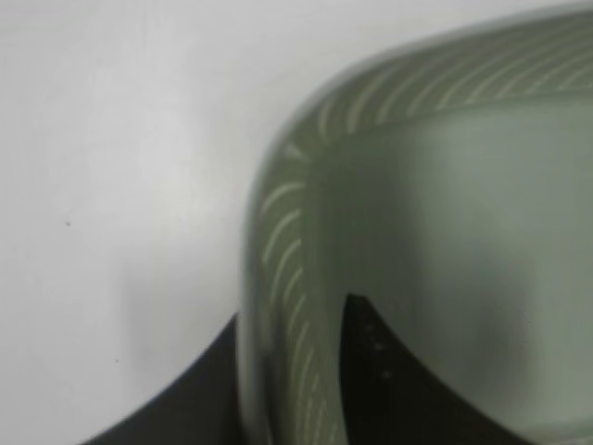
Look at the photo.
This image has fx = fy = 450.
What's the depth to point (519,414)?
167 mm.

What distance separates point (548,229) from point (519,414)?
69 mm.

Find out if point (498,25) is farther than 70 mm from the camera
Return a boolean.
True

